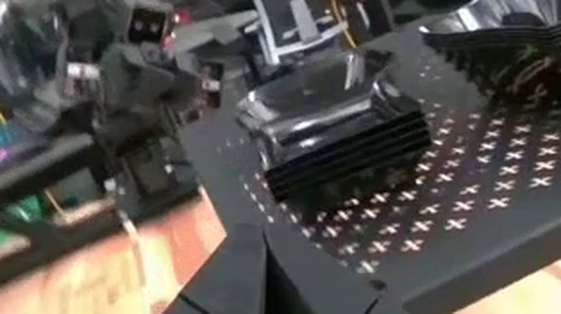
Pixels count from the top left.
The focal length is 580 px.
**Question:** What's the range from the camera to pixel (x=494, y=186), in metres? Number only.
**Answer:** 0.206

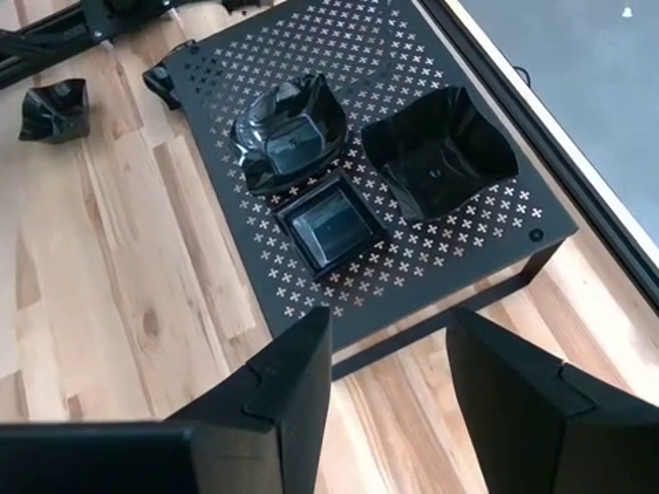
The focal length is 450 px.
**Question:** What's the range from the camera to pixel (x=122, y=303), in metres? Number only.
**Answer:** 0.521

